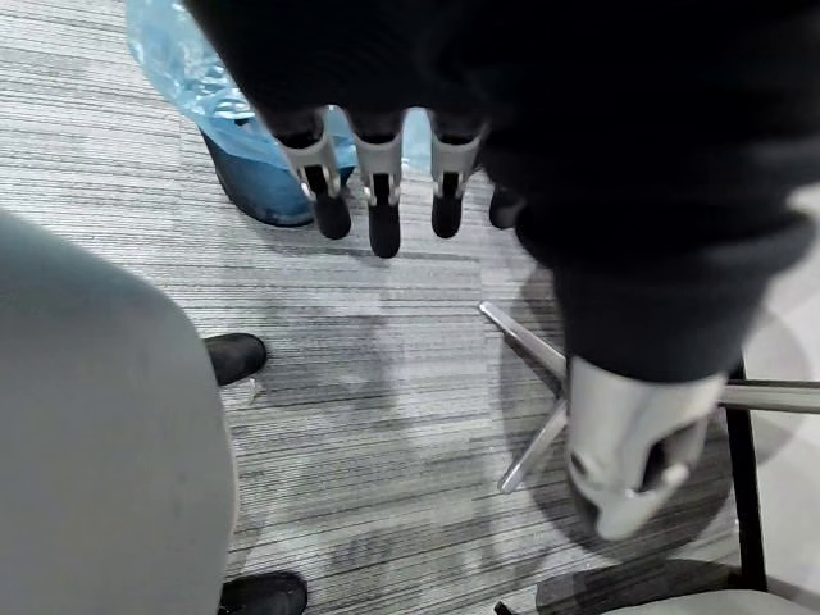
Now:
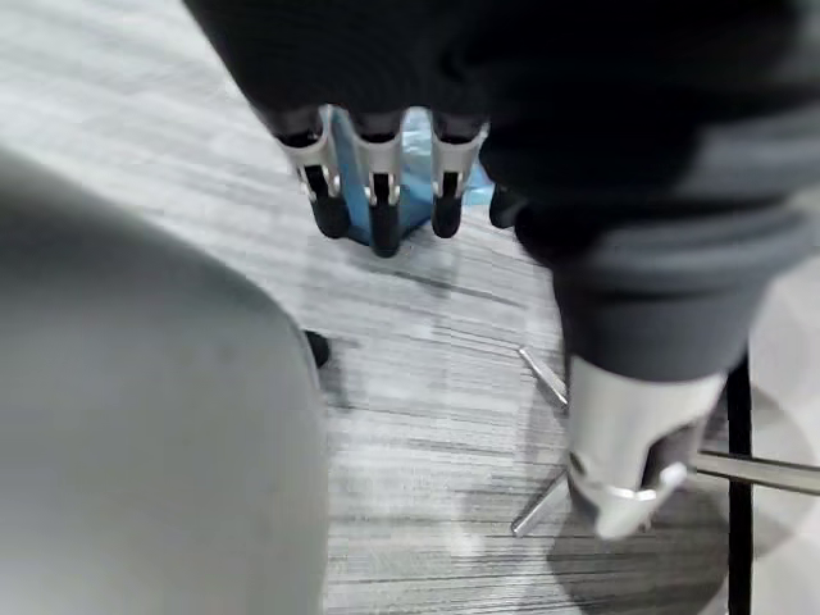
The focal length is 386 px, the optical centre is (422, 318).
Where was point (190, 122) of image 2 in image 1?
[53, 129]
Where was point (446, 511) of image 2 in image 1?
[427, 484]
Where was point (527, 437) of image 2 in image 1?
[501, 394]
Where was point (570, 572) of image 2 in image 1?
[565, 515]
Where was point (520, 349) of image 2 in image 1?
[480, 305]
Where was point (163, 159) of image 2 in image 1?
[32, 178]
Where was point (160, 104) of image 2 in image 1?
[16, 117]
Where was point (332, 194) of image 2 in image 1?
on the gripper
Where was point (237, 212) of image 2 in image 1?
[129, 219]
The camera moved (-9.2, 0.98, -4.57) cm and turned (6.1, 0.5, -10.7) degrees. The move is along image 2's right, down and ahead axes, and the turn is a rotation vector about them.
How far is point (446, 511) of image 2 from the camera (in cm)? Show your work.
Same point in image 1: (427, 484)
Lens distortion: small
With the camera's turn undone = (427, 484) rotated by (-6.1, -0.5, 10.7) degrees = (387, 533)
Shift in x = 387 − 446 = -59 px
Pixels from centre = 387 − 422 = -35 px
Depth = (focal length × move right − pixels from centre × move ahead) / shift = (386 × (-9.2) − (-35) × (-4.57)) / (-59) = (-3551.2 − 159.95) / (-59) = -3711.15 / (-59) = 62.9 cm
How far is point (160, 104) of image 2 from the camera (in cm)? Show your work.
Same point in image 1: (16, 117)
Lens distortion: too large to triangulate
Depth by eye ≈ 53.9 cm
